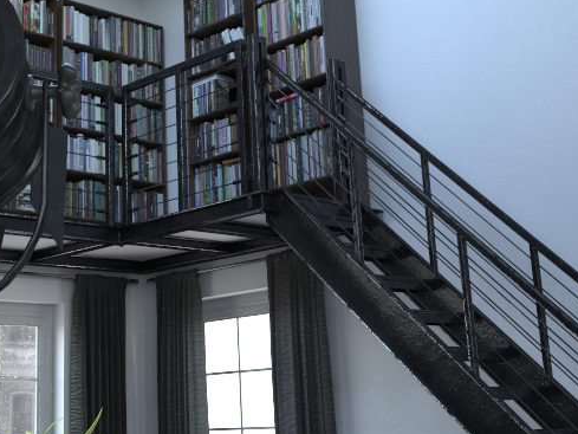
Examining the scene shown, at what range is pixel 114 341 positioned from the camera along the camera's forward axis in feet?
22.3

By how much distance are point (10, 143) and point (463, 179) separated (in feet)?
14.1

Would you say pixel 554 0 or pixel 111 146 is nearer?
pixel 554 0

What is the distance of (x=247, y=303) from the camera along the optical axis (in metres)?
6.66

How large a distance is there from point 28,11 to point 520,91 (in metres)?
3.14

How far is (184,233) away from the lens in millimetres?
6125

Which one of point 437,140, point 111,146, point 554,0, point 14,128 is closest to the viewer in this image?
point 14,128

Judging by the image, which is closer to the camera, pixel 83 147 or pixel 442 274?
pixel 442 274

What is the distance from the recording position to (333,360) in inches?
234

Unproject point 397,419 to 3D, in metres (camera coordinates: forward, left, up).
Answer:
(5.62, -0.56, -1.05)

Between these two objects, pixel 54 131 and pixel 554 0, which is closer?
pixel 54 131

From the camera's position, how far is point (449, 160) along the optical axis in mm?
5534

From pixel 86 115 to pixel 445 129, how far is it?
243cm

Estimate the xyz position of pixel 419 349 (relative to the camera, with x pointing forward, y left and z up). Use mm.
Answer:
(4520, -545, -553)

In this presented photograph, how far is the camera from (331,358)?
597cm

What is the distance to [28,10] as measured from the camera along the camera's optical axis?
650 centimetres

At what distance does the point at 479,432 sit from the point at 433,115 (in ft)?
6.36

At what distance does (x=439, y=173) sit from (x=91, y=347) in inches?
99.2

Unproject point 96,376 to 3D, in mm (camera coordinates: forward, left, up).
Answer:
(6644, 1214, -999)

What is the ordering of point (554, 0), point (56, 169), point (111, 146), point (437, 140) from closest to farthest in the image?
point (56, 169) < point (554, 0) < point (437, 140) < point (111, 146)

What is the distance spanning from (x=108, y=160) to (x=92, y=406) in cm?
162

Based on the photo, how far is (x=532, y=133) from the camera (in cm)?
521

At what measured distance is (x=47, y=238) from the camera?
5612 millimetres
